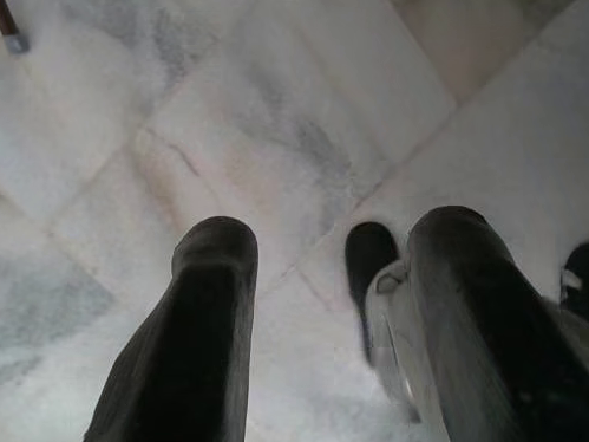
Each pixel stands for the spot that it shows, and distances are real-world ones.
How much is the distance from point (398,169) to point (332,312)?
=> Looks like 19.6 centimetres.
I want to know how far point (488,143) is from the camera.
=> 58.5 centimetres, roughly.
distance from camera to point (398,169)?
=> 59.2 centimetres or so.
How far does the camera sit from point (103,307)?
=> About 62.2 centimetres.
